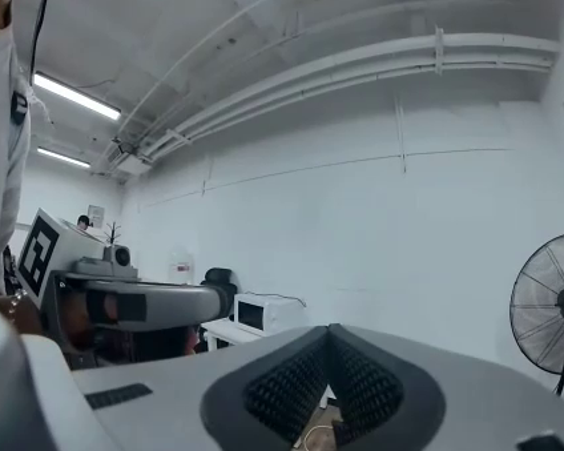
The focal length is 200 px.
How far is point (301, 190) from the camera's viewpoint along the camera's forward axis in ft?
6.290

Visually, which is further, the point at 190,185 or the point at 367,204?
the point at 190,185

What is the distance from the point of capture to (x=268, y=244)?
2053 mm

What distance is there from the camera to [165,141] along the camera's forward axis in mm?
2766

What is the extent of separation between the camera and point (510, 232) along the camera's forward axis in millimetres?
858

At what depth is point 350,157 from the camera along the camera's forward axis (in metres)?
1.680

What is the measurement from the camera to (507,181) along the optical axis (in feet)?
2.941

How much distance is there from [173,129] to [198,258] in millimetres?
1742

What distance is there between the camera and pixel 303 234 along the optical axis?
1.828 meters

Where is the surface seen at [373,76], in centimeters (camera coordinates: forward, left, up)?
(129.4, -67.5, 121.3)

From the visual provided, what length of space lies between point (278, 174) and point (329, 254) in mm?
1005

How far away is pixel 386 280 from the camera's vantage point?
1356 mm

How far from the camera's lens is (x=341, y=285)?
155.8 cm

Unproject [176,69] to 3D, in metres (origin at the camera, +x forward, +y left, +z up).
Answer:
(2.415, 1.602, 2.180)

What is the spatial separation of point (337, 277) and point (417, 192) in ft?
3.095

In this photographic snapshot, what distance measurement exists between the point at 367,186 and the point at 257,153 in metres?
1.402

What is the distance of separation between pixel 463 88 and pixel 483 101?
229 millimetres

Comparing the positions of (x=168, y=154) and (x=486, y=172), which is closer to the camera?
(x=486, y=172)

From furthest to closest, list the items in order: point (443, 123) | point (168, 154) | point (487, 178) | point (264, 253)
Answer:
1. point (168, 154)
2. point (264, 253)
3. point (443, 123)
4. point (487, 178)

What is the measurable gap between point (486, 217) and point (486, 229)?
89 mm

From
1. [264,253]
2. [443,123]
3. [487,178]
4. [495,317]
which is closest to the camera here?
[495,317]

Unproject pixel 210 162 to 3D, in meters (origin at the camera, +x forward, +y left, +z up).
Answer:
(2.917, 1.058, 0.905)

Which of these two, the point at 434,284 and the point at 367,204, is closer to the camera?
the point at 434,284
